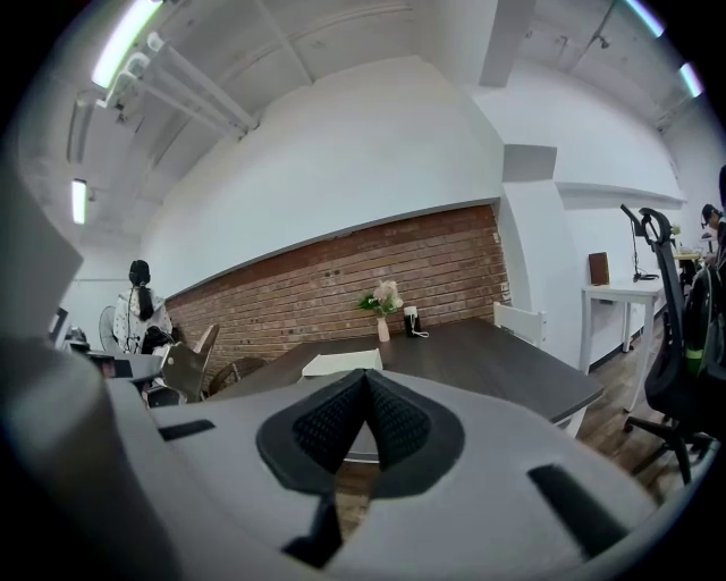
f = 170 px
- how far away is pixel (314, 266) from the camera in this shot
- roughly 45.2 inches
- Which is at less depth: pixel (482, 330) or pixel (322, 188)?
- pixel (482, 330)
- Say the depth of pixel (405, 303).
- roughly 40.2 inches
